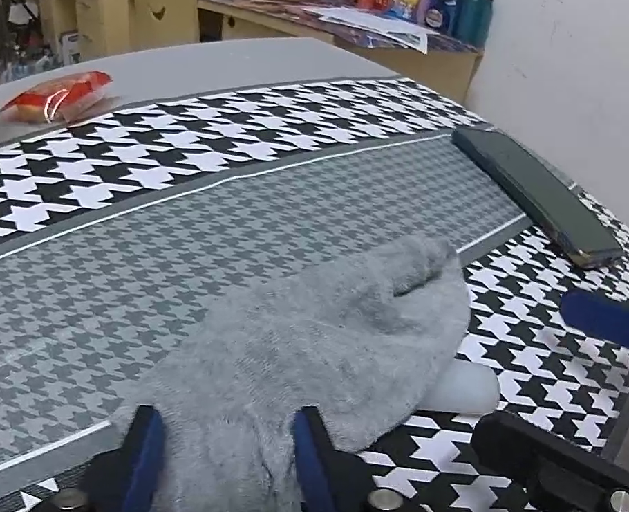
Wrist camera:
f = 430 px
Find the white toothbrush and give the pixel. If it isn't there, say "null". null
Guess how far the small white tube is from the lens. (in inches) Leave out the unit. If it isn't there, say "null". 5.7
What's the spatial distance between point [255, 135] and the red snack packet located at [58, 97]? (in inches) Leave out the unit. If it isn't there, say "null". 5.8
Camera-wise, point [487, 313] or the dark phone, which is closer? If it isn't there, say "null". point [487, 313]
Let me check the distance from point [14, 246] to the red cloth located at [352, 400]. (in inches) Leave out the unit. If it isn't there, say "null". null
